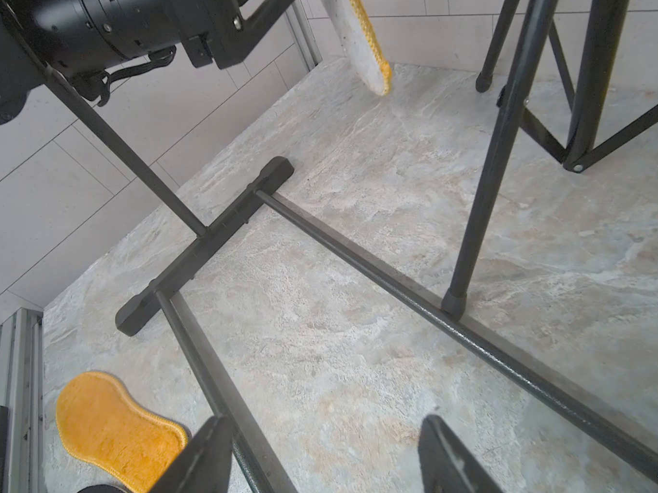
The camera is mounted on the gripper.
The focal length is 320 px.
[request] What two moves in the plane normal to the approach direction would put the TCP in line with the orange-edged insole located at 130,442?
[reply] Approximately 0.201 metres to the left and 0.236 metres down.
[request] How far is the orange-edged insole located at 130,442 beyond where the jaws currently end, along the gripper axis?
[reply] Around 0.153 metres to go.
